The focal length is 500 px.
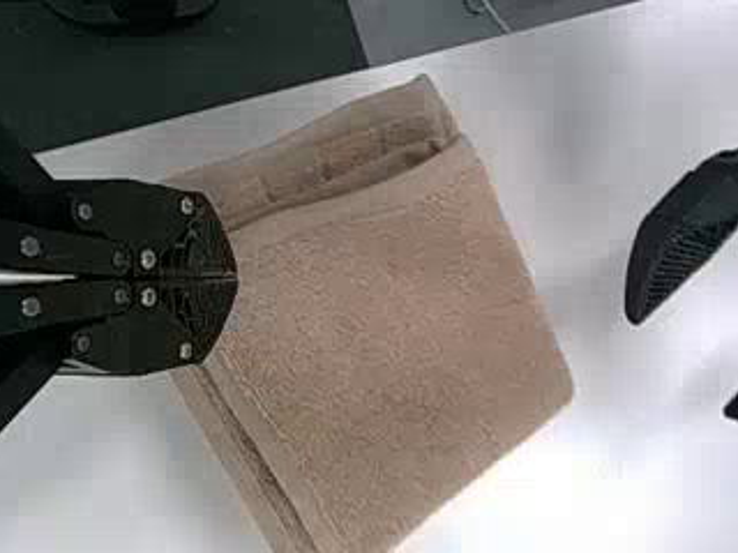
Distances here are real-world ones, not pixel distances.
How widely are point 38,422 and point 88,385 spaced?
0.022 m

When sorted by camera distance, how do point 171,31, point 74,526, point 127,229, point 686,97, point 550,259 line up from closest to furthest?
point 127,229, point 74,526, point 550,259, point 686,97, point 171,31

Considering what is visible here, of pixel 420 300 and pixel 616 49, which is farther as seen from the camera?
pixel 616 49

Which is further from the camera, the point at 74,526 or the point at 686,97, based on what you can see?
the point at 686,97

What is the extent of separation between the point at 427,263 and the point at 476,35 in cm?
123.3

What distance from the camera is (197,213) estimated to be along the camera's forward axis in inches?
6.79

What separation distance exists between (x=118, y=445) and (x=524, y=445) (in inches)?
8.99

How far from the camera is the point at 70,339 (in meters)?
0.130

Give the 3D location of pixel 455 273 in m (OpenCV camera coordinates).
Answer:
(0.044, -0.002, 0.253)

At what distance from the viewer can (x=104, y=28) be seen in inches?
25.51

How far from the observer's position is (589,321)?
337 mm

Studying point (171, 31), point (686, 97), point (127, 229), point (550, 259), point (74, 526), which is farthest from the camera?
point (171, 31)

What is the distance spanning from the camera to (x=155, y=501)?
231 mm

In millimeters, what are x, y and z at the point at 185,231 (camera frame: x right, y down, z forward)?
(-59, -15, 167)

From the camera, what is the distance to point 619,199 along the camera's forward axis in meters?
0.351

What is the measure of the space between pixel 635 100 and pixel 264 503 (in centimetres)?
36.6

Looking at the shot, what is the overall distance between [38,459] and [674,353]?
403 mm

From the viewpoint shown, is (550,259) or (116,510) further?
(550,259)

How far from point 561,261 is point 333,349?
17.9 centimetres

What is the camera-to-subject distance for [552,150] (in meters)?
0.328

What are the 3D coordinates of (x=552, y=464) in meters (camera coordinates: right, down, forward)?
(0.121, 0.124, 0.321)

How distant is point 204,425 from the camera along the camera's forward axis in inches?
8.69

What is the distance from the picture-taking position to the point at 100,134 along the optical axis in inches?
25.67
